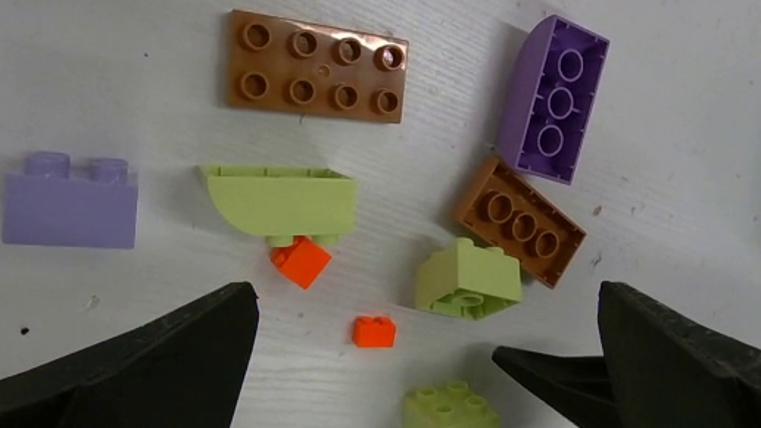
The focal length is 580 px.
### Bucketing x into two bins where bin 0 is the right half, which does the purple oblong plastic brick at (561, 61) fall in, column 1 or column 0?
column 0

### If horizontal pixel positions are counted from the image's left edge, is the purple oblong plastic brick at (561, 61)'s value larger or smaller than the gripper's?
larger

